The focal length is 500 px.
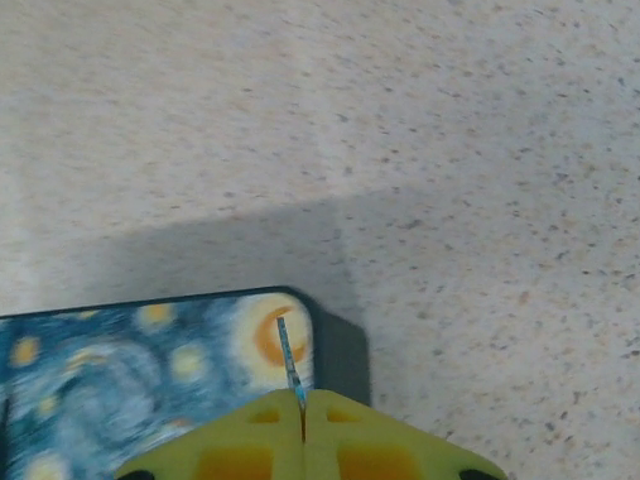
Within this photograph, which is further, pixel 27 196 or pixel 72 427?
pixel 27 196

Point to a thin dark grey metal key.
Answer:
(290, 360)

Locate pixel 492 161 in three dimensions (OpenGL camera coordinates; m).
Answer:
(0.082, 0.038, -0.238)

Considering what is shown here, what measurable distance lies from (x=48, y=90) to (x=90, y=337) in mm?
269

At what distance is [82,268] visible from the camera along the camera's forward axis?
0.31 m

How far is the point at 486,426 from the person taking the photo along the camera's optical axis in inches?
8.14

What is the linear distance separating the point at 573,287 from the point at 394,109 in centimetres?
12.4

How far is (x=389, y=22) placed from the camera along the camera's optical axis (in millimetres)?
283

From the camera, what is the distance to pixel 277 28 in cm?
31.1

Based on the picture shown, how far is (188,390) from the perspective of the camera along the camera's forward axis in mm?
174

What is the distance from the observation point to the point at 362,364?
22.4 centimetres

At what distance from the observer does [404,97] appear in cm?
26.5

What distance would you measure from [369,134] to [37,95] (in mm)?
284

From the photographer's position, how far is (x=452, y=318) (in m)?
0.22

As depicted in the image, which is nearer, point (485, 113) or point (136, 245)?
point (485, 113)

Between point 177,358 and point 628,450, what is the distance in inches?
6.73

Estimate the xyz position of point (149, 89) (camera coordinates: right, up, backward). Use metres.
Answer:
(-0.119, 0.105, -0.337)

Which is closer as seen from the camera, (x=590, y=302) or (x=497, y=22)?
(x=590, y=302)
